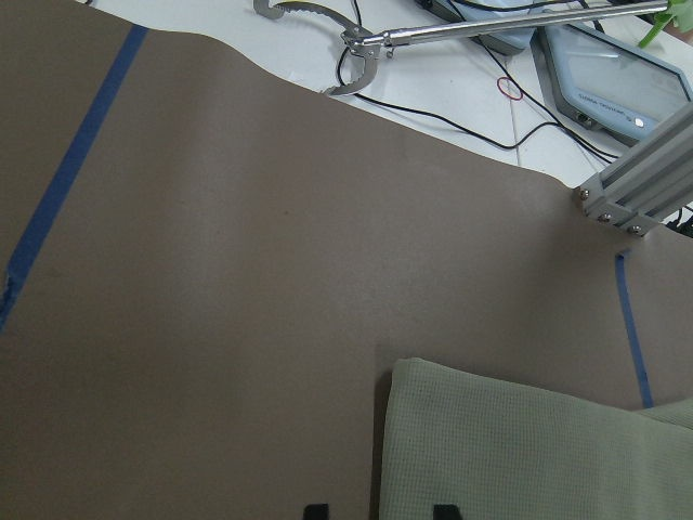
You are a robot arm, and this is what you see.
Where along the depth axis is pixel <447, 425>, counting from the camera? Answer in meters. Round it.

0.28 meters

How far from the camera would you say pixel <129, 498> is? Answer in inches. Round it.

8 inches

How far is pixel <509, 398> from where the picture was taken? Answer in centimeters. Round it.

30 centimeters

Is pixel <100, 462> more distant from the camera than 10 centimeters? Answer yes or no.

yes

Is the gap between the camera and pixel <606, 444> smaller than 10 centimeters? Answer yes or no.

no

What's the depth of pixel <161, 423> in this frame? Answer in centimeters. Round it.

23 centimeters

